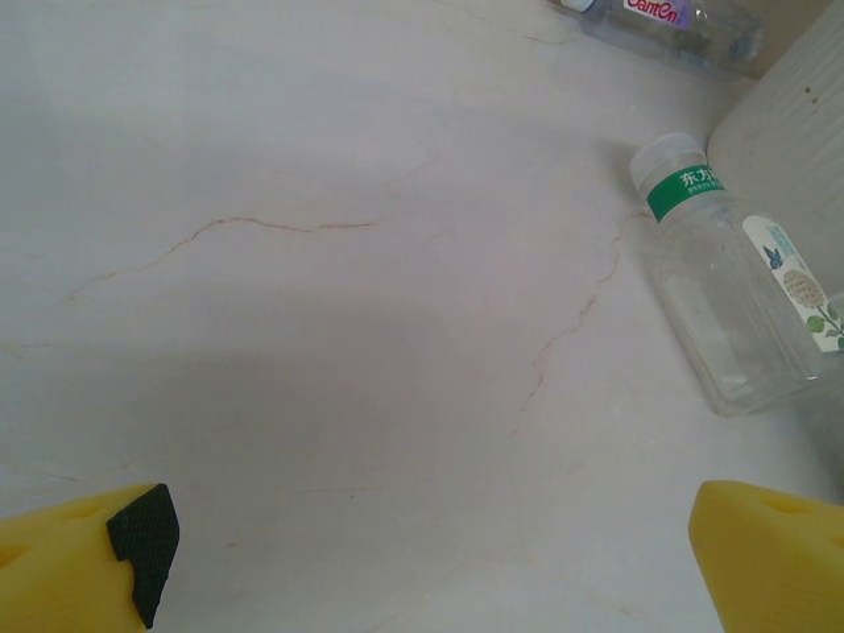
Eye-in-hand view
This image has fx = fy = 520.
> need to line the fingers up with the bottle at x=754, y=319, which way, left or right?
Right.
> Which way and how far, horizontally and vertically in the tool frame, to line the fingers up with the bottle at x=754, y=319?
Right by 16.4 cm / down by 4.1 cm.
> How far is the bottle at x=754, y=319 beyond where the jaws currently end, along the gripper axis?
16.3 cm.
